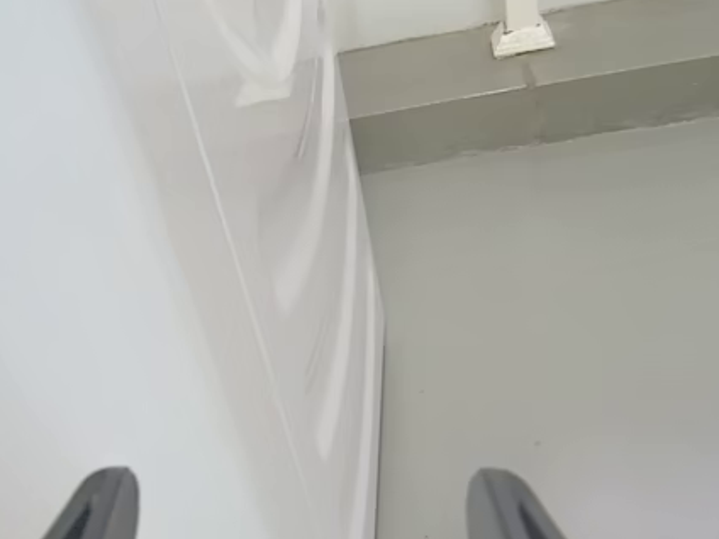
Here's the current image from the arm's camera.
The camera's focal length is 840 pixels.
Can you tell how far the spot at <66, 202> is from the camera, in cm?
23.2 cm
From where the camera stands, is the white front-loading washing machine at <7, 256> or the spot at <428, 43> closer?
The white front-loading washing machine at <7, 256>
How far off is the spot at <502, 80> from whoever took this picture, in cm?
100.1 cm
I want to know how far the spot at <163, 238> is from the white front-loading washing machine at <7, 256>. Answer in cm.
4.8 cm
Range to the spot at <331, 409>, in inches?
17.3 in
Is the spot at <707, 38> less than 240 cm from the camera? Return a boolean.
True
